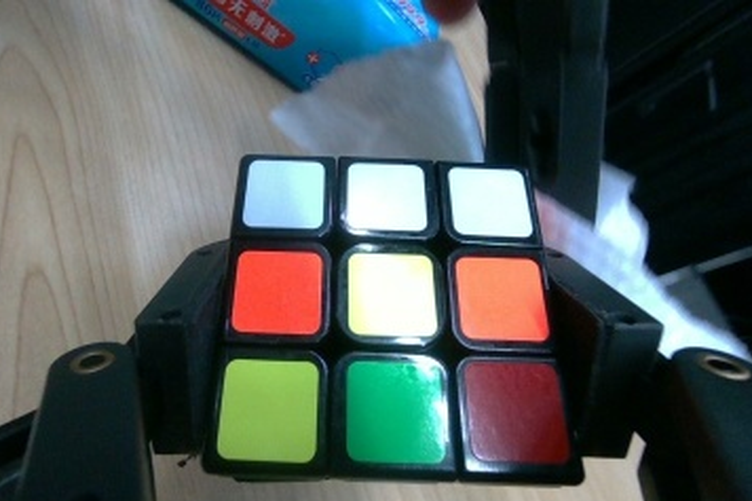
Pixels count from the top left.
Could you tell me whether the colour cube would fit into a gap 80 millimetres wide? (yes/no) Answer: Yes.
